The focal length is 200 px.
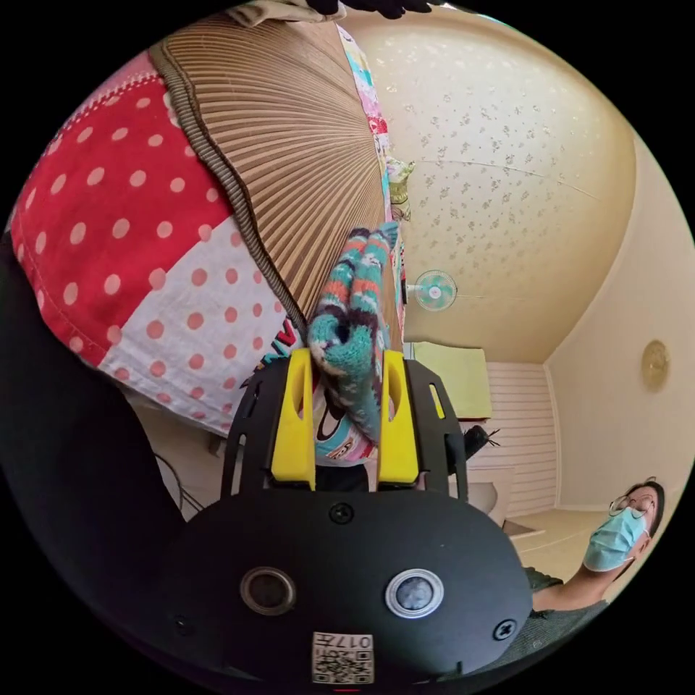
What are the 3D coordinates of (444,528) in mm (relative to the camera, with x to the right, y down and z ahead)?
(27, 48, 41)

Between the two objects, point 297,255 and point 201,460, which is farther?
point 201,460

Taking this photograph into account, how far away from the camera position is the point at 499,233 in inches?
59.34

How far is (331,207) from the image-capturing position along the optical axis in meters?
0.266

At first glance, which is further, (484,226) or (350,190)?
(484,226)

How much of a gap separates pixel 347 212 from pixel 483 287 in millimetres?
2483

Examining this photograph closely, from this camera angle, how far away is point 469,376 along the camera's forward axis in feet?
9.344

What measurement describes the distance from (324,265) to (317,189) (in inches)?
4.19

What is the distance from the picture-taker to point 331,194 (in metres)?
0.261

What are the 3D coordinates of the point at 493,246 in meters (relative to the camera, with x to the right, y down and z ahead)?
(1.504, -1.130, 1.648)

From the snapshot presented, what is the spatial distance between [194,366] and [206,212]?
9.7 centimetres

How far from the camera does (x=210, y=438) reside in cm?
80.2

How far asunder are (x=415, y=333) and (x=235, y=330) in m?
3.154

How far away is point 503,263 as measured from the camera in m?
1.769

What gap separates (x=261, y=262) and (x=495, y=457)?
12.064 ft

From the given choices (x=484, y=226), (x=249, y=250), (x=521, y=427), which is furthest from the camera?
(x=521, y=427)

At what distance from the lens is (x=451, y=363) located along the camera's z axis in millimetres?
2962

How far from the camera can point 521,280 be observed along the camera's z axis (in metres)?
1.844

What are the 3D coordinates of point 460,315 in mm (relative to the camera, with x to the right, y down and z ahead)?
(1538, -548, 2581)

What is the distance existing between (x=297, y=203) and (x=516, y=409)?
4.044 metres

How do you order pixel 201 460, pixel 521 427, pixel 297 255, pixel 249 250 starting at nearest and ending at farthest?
1. pixel 249 250
2. pixel 297 255
3. pixel 201 460
4. pixel 521 427

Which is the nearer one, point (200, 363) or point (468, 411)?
point (200, 363)

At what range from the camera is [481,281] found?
2.063m
